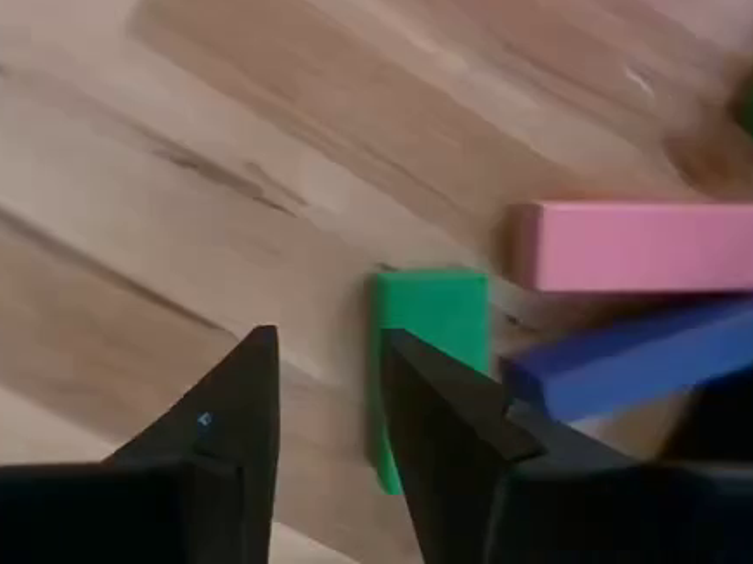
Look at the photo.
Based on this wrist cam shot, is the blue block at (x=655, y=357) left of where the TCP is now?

No

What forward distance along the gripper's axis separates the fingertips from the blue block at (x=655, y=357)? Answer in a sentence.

Looking down the gripper's axis, the fingertips are behind the blue block at (x=655, y=357) by 0.04 m.

